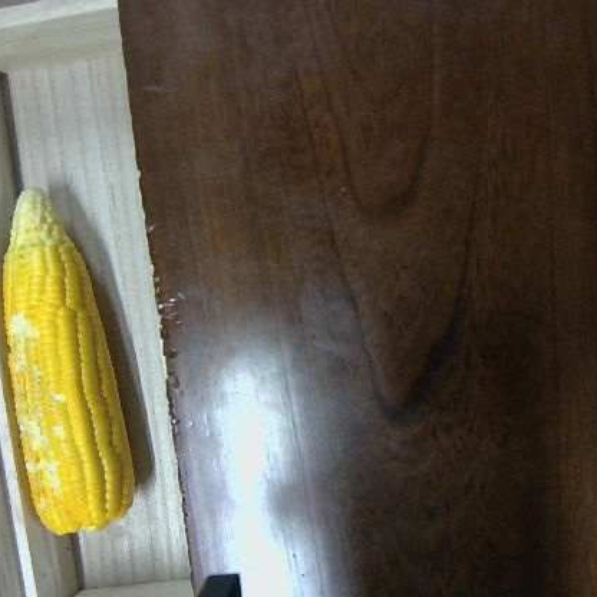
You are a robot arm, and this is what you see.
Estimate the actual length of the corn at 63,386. Approx. 0.218m.
